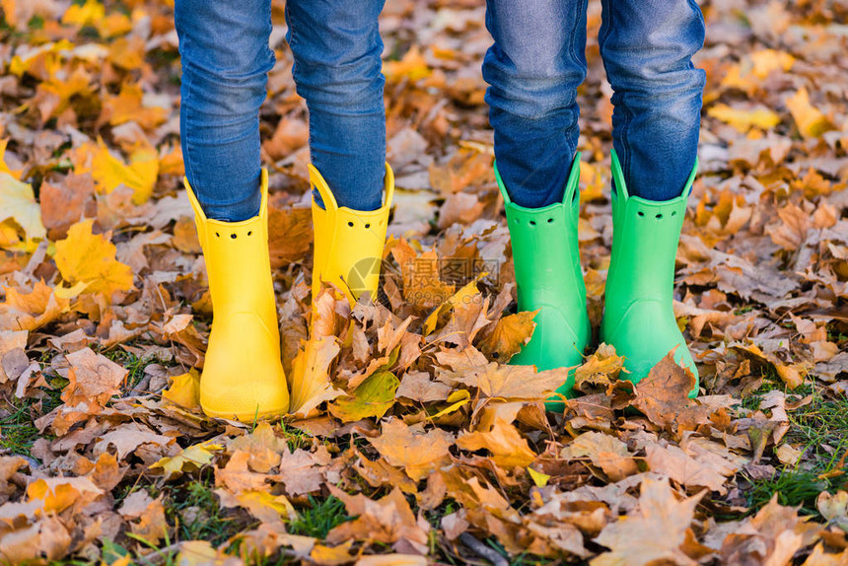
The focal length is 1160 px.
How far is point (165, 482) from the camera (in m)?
1.09
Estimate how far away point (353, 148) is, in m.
1.16
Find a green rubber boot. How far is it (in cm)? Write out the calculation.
Position in the image: (550, 282)
Endpoints: (560, 408), (574, 158)
Apparent span = sqrt((574 - 560)^2 + (408 - 158)^2) = 250 px
Real span: about 26.0 cm
Depth = focal length * real span / apparent span = 1160 * 26.0 / 250 = 120.6 cm
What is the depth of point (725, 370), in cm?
122.6
